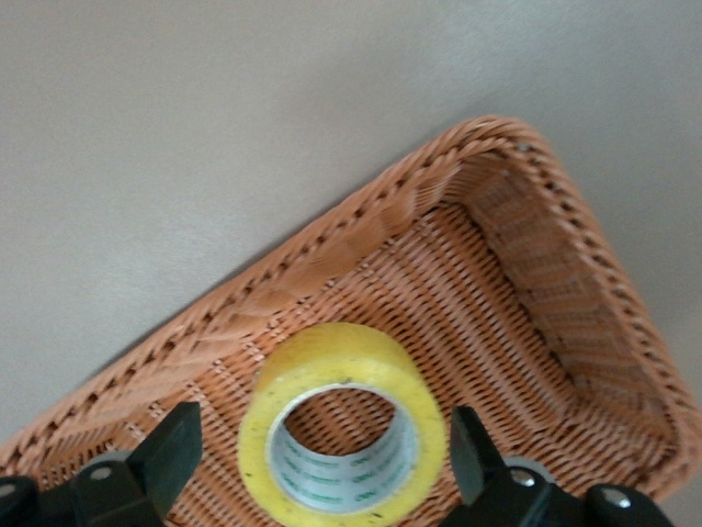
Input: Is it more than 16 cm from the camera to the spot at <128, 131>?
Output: yes
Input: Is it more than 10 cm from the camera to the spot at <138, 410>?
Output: yes
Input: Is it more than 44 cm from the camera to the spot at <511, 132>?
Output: no
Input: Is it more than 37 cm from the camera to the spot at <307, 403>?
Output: no
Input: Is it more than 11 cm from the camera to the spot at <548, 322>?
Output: yes
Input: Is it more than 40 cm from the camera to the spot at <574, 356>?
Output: no
